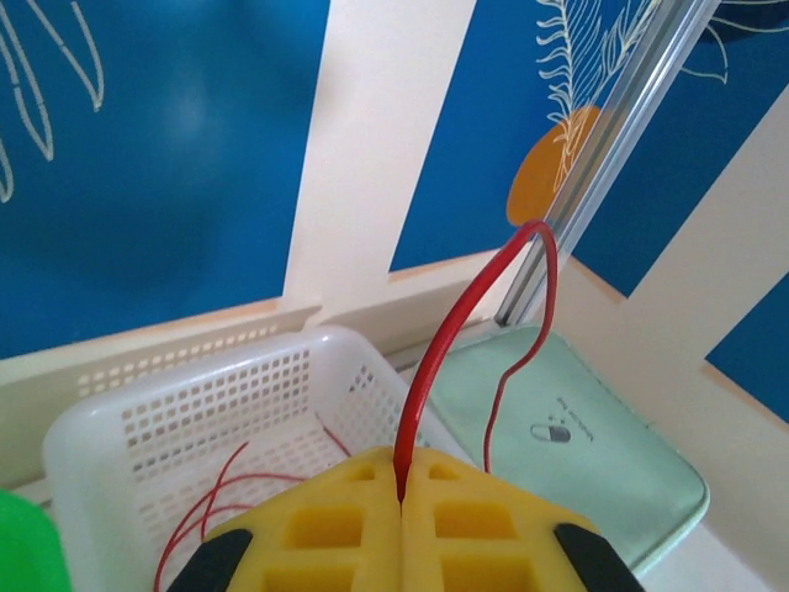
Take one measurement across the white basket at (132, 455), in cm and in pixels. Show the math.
True size ≈ 26.3 cm
Opposite edges: (60, 530), (366, 343)
Size in the image = √((366 - 60)² + (530 - 343)²) = 359 px
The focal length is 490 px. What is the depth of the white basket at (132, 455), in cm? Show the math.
Depth = focal length · true size / size in the image = 490 · 26.3 / 359 = 35.9 cm
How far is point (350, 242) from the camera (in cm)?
45.6
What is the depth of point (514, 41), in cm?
41.1
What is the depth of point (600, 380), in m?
0.54
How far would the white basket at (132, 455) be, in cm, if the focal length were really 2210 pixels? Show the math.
Depth = focal length · true size / size in the image = 2210 · 26.3 / 359 = 161.9 cm
